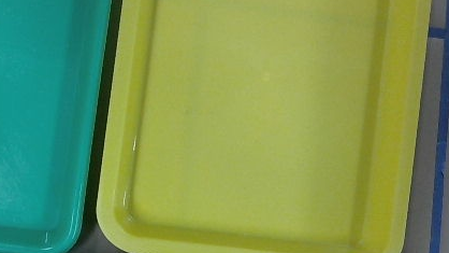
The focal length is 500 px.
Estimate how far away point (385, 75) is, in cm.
45.6
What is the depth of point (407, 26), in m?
0.44
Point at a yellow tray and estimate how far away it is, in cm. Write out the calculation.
Pixel: (264, 108)
Endpoints: (115, 67), (418, 102)
Apparent span = sqrt((418 - 115)^2 + (102 - 67)^2) = 305 px
True span: about 26.1 cm
Depth = focal length * true span / apparent span = 500 * 26.1 / 305 = 42.8 cm
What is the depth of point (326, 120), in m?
0.45
